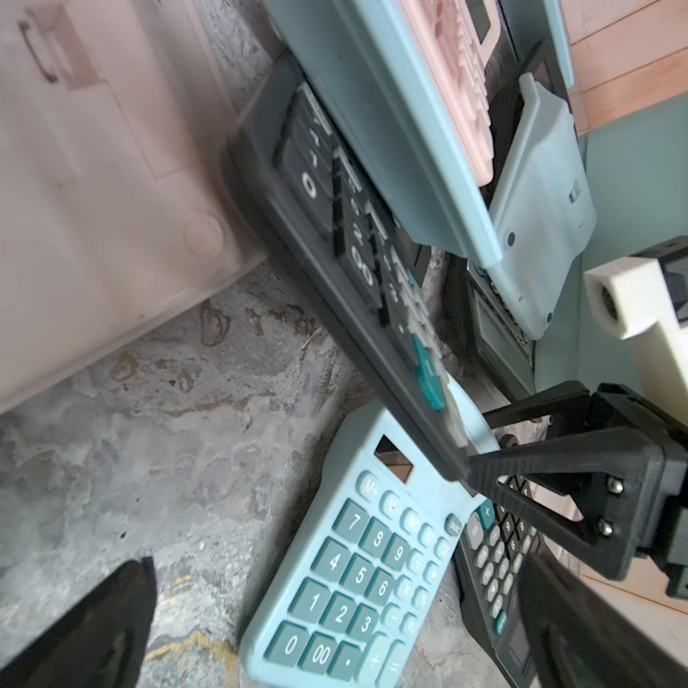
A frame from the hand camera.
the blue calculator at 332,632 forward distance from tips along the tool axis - 1.4 inches
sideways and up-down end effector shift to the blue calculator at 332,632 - left by 0.1 inches, down by 3.5 inches
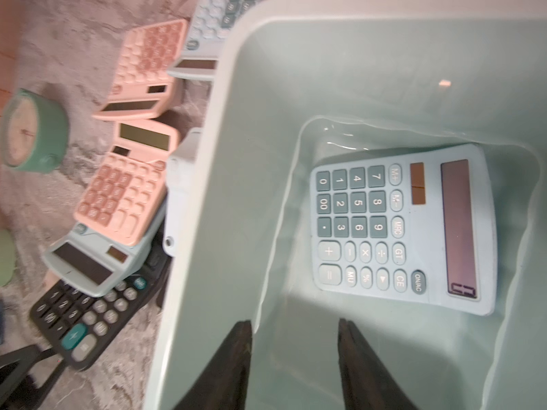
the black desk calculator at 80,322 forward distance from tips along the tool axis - 4.5 inches
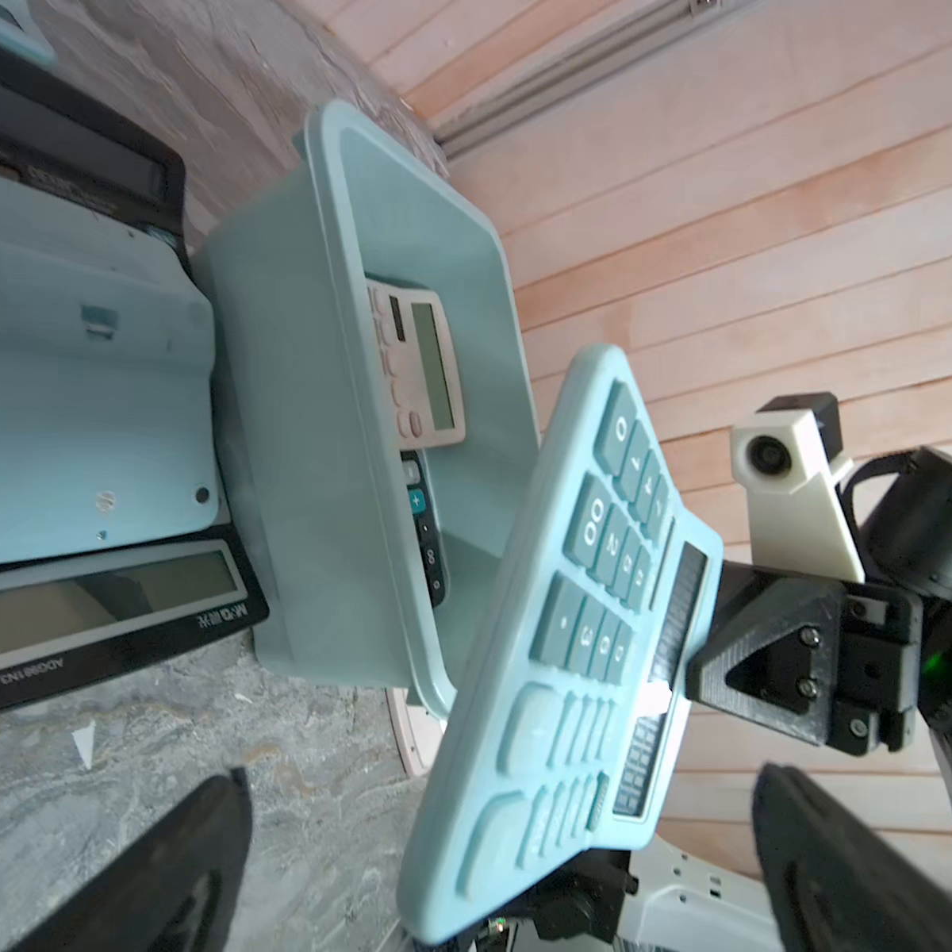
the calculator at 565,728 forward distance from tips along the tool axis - 0.9 inches
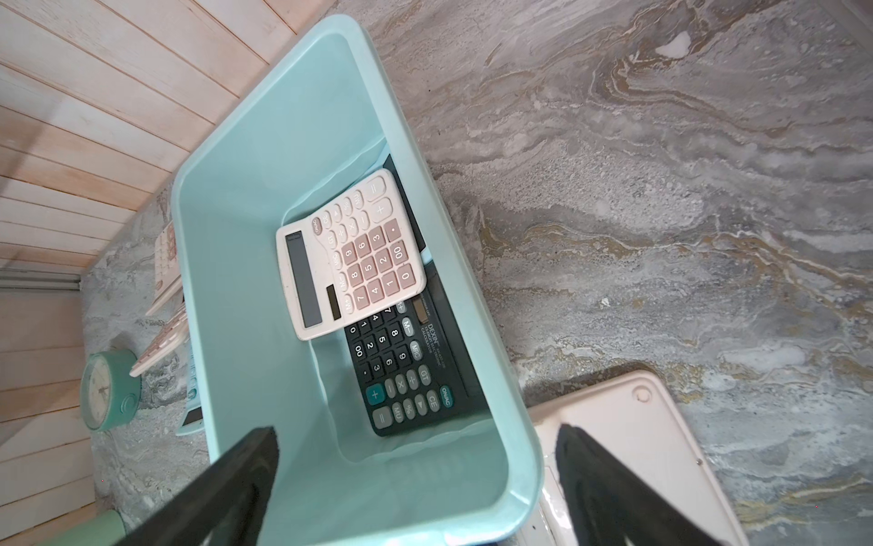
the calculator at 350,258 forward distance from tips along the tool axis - 8.1 inches
